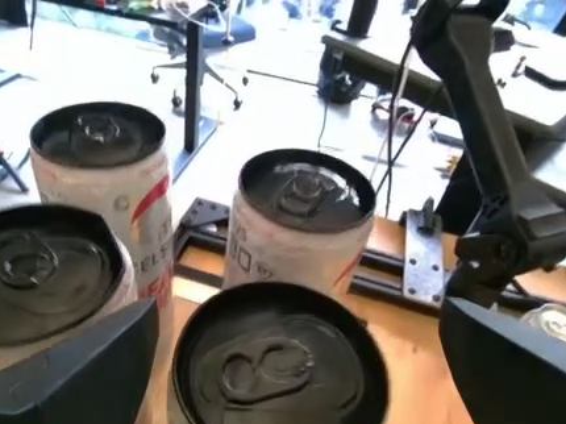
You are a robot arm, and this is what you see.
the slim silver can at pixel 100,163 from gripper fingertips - 10 cm
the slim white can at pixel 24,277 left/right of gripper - left
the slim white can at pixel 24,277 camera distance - 11 cm
